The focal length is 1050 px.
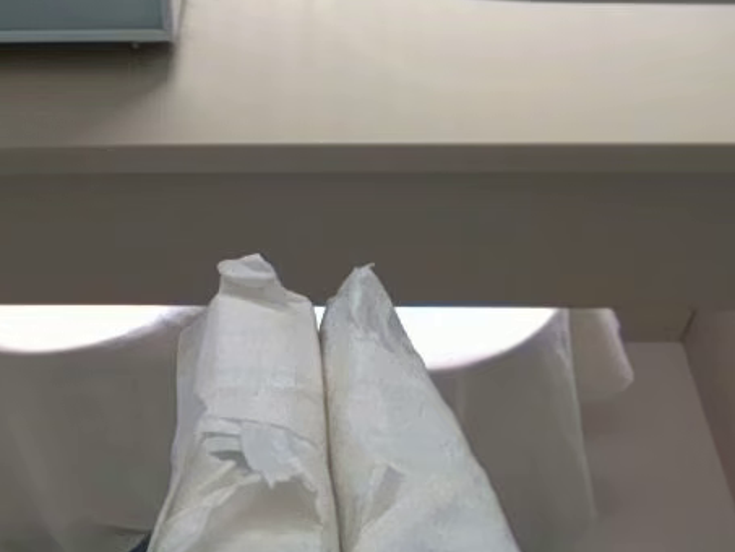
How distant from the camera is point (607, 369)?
82.2cm

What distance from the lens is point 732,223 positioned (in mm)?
496

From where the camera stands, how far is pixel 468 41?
507mm

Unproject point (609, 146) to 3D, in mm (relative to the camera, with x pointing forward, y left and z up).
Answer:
(457, -97, 51)

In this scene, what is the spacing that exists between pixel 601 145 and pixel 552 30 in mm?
86

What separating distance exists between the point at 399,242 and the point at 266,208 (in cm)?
6.3

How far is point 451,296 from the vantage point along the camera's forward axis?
51.6cm

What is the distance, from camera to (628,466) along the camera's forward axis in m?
0.951

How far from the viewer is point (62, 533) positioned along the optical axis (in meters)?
0.776

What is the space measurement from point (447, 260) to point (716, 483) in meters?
0.551

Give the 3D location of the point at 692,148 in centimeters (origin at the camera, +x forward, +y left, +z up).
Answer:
(46.1, -13.0, 5.0)

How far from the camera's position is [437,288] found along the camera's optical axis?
51.2 cm

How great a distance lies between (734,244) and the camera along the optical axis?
0.505 m

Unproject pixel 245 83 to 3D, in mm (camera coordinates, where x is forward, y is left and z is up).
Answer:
(473, 55, 84)

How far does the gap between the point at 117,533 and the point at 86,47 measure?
1.435 feet

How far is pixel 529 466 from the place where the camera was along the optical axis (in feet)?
2.529

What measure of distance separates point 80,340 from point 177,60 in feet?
0.896

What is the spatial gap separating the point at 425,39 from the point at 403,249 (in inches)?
3.84
